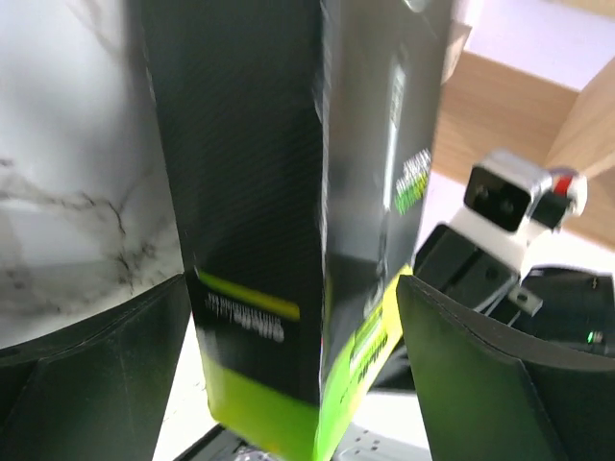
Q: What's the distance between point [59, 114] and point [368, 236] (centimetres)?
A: 9.3 cm
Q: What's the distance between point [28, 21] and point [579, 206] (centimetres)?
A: 27.0 cm
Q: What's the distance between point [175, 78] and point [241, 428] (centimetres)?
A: 12.7 cm
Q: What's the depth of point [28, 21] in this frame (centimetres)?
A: 7.9 cm
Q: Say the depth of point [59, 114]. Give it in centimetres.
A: 9.4 cm
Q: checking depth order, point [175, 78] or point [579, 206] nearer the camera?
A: point [175, 78]
